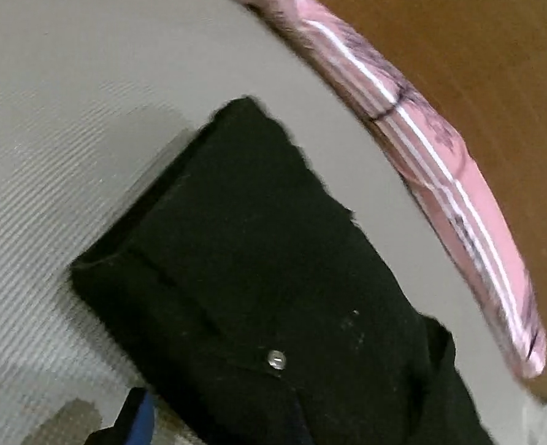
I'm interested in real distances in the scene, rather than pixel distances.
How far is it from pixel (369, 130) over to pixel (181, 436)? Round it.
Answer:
I'd say 18 inches.
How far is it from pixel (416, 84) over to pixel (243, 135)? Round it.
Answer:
I'd say 22 inches.
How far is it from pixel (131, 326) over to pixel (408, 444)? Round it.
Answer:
I'd say 8 inches.
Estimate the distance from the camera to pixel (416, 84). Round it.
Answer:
Roughly 24 inches.
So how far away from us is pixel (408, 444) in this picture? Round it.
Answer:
Close to 9 inches.
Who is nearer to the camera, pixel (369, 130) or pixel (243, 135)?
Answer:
Pixel (243, 135) is nearer.
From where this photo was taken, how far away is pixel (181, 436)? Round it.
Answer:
It's 5 inches away.
